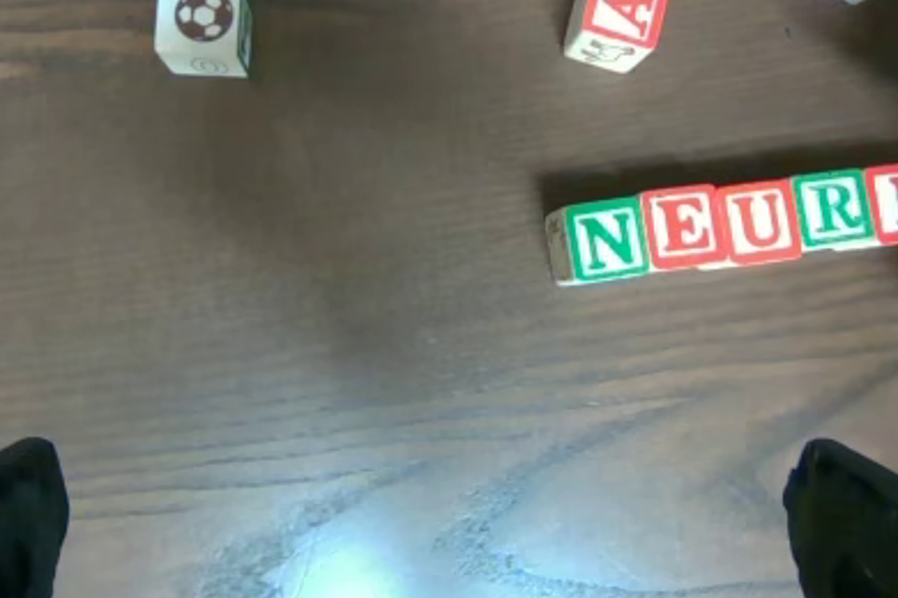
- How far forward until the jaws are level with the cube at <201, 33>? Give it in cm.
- Estimated 20.4 centimeters.
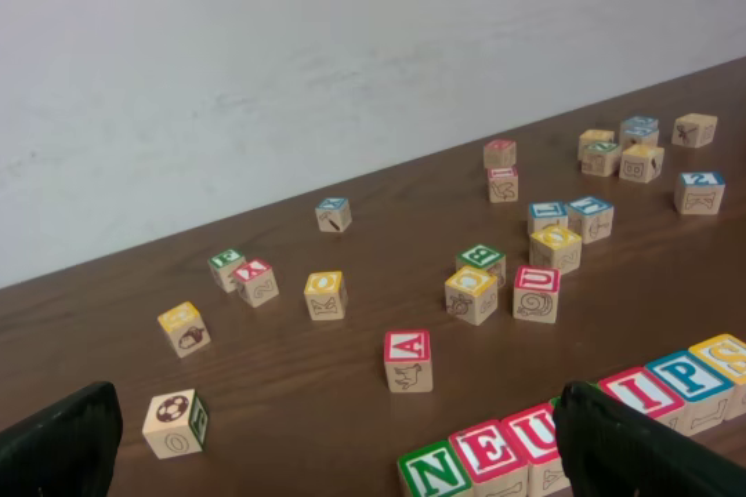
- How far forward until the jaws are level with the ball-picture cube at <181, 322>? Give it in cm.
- Estimated 23.6 centimeters.
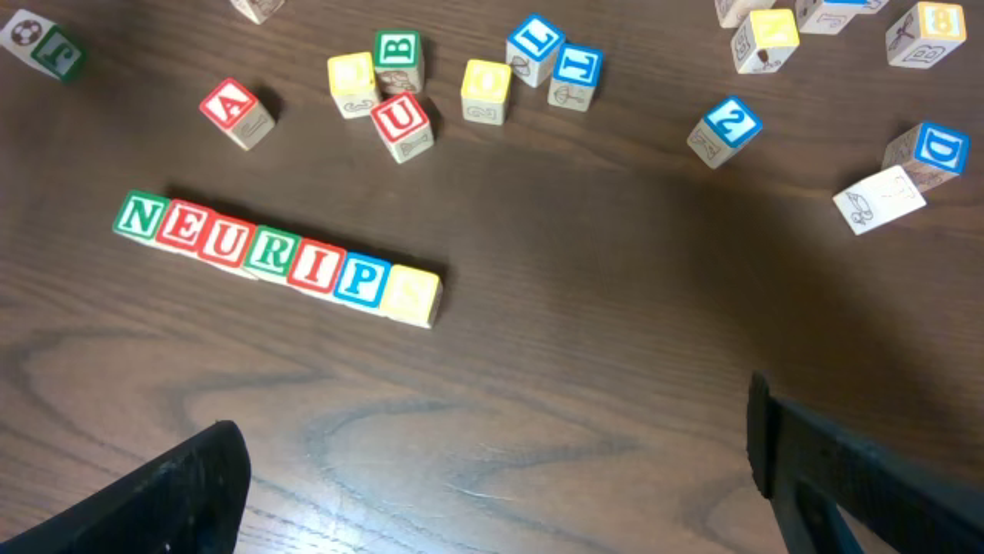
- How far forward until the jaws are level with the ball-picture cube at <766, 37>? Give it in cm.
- Estimated 30.9 centimeters.
